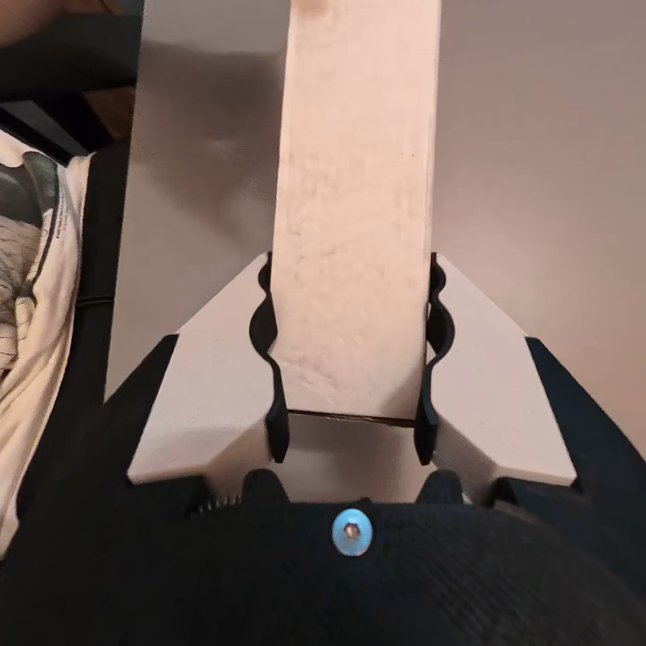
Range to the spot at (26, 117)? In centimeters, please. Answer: Roughly 44.4 centimeters
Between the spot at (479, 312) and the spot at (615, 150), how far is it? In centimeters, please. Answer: Roughly 22.4 centimeters
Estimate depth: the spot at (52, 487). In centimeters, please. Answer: Roughly 6.6 centimeters
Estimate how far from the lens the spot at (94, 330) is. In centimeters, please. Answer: Roughly 32.7 centimeters
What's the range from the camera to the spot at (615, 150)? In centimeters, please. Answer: Roughly 21.1 centimeters
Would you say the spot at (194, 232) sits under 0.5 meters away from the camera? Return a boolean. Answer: True
